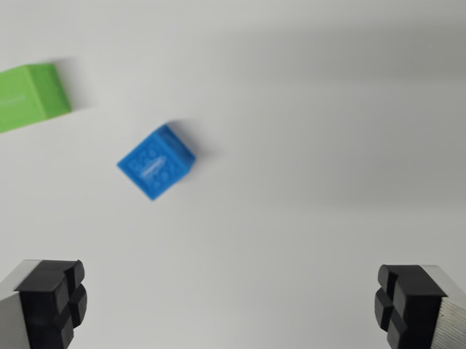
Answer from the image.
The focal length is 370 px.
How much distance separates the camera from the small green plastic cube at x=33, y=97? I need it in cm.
That's 35.5 cm.
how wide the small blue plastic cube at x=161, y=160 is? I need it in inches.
Something like 2.6 in.
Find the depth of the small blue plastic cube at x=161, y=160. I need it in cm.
I'd say 37.3 cm.
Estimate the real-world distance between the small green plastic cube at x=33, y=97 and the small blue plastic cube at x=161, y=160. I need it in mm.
I'd say 133 mm.
